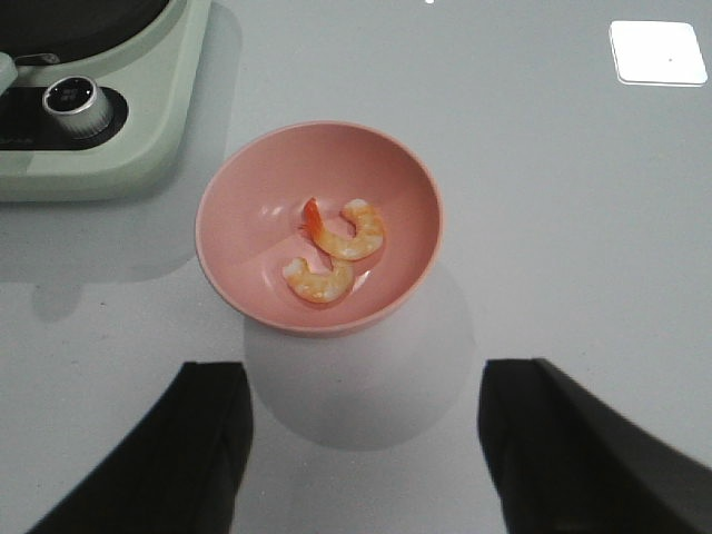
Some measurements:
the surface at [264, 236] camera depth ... 0.338m
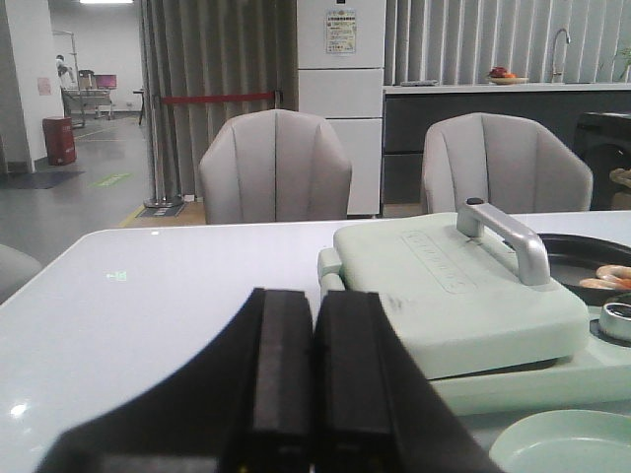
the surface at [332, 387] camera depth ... 0.079m
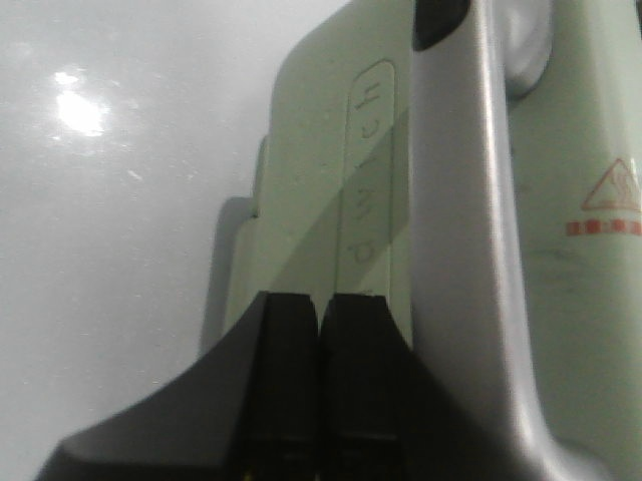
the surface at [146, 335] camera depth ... 0.291m
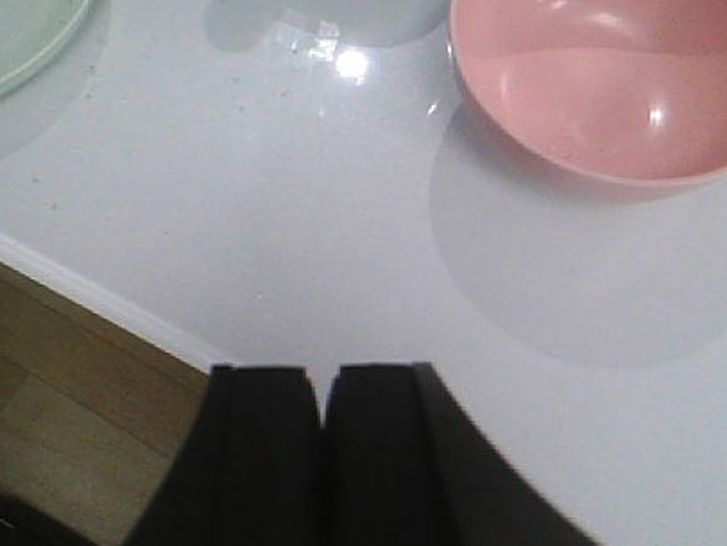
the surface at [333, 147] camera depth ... 0.381m
